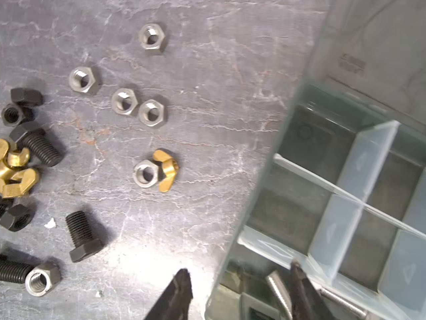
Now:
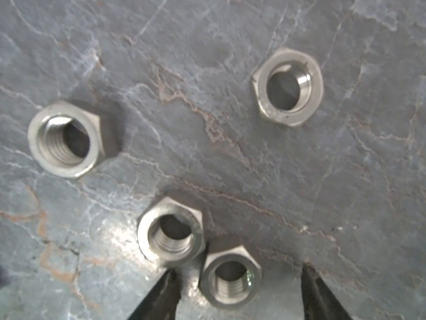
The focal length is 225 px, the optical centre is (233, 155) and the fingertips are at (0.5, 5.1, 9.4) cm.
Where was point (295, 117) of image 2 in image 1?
[155, 45]
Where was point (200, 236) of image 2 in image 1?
[135, 102]
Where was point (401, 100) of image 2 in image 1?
[202, 29]
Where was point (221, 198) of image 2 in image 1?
[144, 90]
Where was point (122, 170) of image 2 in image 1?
[104, 91]
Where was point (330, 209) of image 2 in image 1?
[190, 80]
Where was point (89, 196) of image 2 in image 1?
[94, 105]
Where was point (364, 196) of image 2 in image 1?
[202, 70]
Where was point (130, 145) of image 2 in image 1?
[105, 80]
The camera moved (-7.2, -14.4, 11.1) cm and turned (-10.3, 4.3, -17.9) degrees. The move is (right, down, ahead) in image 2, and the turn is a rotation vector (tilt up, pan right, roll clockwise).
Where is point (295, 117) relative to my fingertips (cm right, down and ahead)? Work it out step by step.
Match in image 1: (155, 45)
Lens distortion: small, but non-square pixels can throw off triangulation
Estimated depth ≈ 7.9 cm
Right of the camera = (x - centre x) · depth / focal length = (295 - 233) · 7.9 / 225 = 2.2 cm
Down from the camera = (y - centre y) · depth / focal length = (117 - 155) · 7.9 / 225 = -1.3 cm
Offset = (right, down, depth) - fingertips = (2.2, -1.3, 7.9) - (0.5, 5.1, 9.4) = (1.7, -6.4, -1.5) cm
Would the fingertips close on that exact spot? no
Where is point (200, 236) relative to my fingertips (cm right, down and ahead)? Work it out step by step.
Match in image 1: (135, 102)
Lens distortion: small
Corrected for the turn = (135, 102) rotated by (10.3, -4.3, 17.9) degrees = (136, 20)
Shift in y = 20 - 236 = -216 px
Pixels from centre = 20 - 155 = -135 px
Depth = (focal length · move down - pixels from centre · move ahead) / shift = (225 · (-14.4) - (-135) · 11.1) / (-216) = (-3240 - (-1498.5)) / (-216) = -1741.5 / (-216) = 8.1 cm
Right of the camera ≈ -1.2 cm
Down from the camera ≈ 2.7 cm
Offset = (right, down, depth) - fingertips = (-1.2, 2.7, 8.1) - (0.5, 5.1, 9.4) = (-1.7, -2.4, -1.3) cm
Would the fingertips close on that exact spot? no
